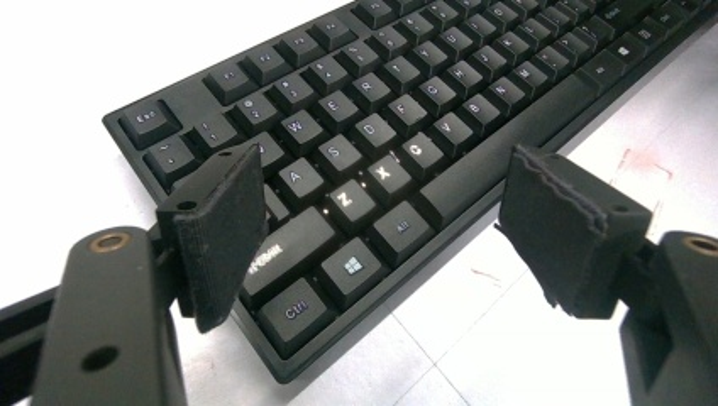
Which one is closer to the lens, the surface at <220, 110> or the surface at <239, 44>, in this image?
surface at <220, 110>
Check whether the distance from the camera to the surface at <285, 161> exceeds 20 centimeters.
No
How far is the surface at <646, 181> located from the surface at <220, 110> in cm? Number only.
20.1
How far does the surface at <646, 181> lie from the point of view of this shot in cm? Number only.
17.7
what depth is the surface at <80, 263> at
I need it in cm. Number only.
6.6
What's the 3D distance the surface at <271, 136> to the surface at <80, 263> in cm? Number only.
9.3
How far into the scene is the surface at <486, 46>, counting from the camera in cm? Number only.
18.2
